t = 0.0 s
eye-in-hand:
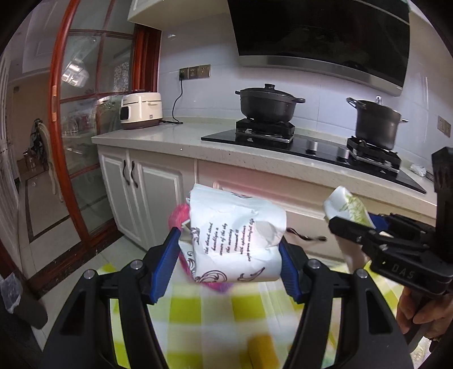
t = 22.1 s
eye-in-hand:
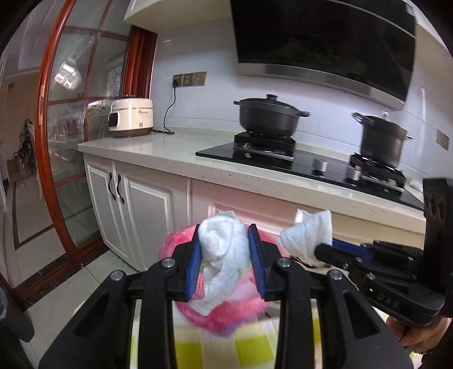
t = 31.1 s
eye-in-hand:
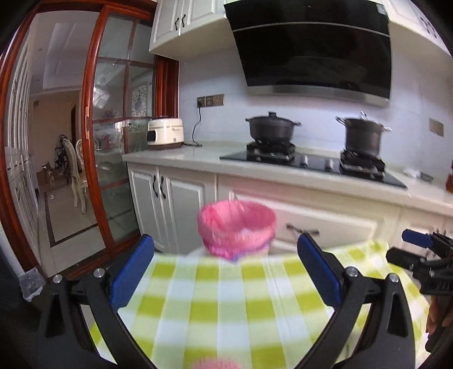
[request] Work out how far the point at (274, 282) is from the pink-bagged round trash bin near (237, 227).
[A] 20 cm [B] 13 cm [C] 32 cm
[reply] C
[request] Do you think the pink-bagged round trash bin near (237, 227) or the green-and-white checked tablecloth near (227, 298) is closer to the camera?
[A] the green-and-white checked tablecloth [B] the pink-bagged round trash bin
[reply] A
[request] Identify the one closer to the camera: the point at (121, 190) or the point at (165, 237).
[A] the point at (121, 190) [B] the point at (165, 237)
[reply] B
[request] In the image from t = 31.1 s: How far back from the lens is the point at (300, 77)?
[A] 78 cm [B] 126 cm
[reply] A
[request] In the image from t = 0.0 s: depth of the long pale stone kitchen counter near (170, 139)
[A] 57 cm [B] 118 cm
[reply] A
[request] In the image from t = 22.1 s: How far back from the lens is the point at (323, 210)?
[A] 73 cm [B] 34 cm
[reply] B
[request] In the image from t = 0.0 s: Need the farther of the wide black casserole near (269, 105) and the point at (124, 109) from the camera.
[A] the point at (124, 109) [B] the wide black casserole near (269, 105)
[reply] A
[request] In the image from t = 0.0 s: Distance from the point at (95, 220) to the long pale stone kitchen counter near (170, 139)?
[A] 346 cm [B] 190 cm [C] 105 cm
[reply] C
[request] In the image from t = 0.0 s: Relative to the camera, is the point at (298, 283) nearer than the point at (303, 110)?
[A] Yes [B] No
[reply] A
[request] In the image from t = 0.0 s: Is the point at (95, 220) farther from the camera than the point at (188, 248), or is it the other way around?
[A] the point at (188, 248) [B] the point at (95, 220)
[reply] B
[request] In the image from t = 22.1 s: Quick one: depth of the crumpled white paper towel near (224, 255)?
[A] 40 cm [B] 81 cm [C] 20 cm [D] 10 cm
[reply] D
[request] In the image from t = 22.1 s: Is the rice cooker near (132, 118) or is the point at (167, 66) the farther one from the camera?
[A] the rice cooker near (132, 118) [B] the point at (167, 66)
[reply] B
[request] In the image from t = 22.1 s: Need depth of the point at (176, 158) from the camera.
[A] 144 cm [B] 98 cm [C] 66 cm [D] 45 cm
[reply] D
